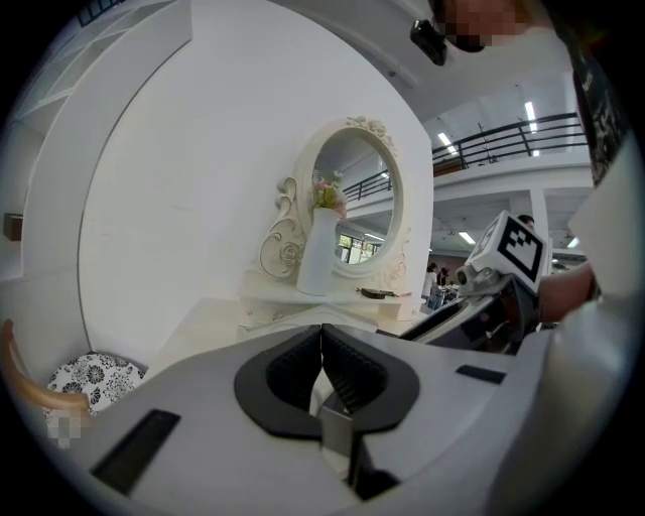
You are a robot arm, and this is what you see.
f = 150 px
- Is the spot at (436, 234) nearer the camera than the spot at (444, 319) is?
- Nope.
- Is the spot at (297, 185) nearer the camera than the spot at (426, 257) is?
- Yep.
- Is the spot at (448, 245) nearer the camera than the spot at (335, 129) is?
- Nope.
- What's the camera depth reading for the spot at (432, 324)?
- 13.8 centimeters.
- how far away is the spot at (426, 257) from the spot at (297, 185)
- 86.0 centimeters.
